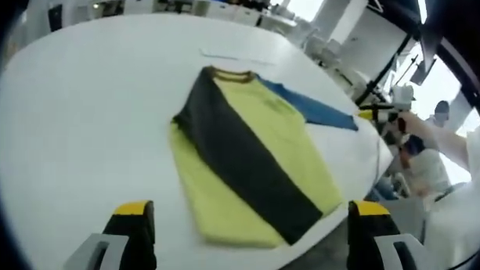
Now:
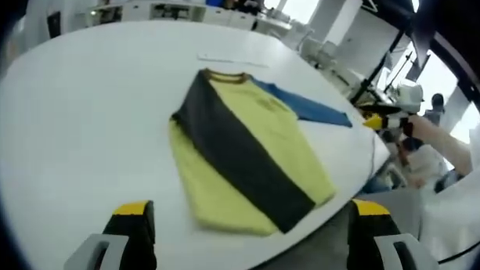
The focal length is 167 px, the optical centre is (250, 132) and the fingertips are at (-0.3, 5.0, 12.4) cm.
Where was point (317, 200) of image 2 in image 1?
[324, 210]
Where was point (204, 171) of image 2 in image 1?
[208, 179]
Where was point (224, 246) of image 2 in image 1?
[228, 259]
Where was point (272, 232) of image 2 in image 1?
[278, 245]
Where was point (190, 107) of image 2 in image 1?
[193, 108]
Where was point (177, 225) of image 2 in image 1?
[180, 237]
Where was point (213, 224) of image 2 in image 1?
[217, 238]
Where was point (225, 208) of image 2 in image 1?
[229, 221]
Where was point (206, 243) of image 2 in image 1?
[210, 256]
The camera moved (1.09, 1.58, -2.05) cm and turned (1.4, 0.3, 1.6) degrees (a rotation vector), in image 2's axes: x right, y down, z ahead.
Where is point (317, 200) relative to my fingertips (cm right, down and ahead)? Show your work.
Same point in image 1: (324, 210)
Lens distortion: too large to triangulate
Estimated depth ≈ 28.2 cm
Right of the camera ≈ 12.9 cm
Down from the camera ≈ 13.0 cm
From the fingertips = (right, down, depth) − fingertips = (12.9, 13.0, 28.2) − (-0.3, 5.0, 12.4) = (13.2, 8.0, 15.8) cm
Between the fingers? no
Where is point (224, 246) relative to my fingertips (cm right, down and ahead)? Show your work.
Same point in image 1: (228, 259)
Lens distortion: too large to triangulate
Estimated depth ≈ 18.4 cm
Right of the camera ≈ -3.5 cm
Down from the camera ≈ 15.2 cm
From the fingertips = (right, down, depth) − fingertips = (-3.5, 15.2, 18.4) − (-0.3, 5.0, 12.4) = (-3.2, 10.2, 6.0) cm
Between the fingers? no
